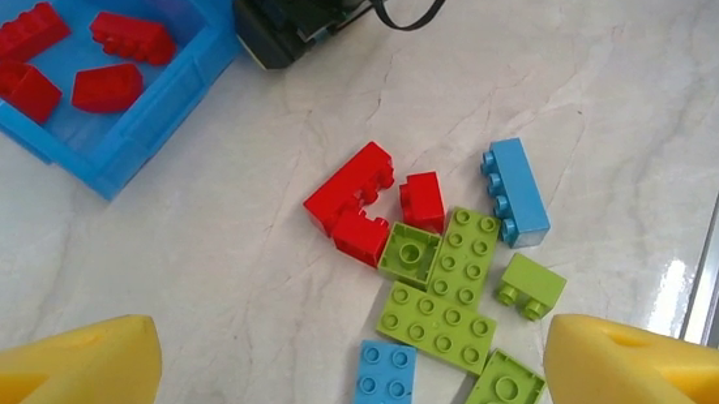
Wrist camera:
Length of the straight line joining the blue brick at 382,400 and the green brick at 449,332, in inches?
2.1 in.
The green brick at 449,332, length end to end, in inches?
2.5 in.
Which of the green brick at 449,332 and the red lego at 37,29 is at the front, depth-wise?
The green brick.
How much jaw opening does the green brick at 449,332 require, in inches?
1.2 in.
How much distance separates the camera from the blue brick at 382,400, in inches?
11.0 in.
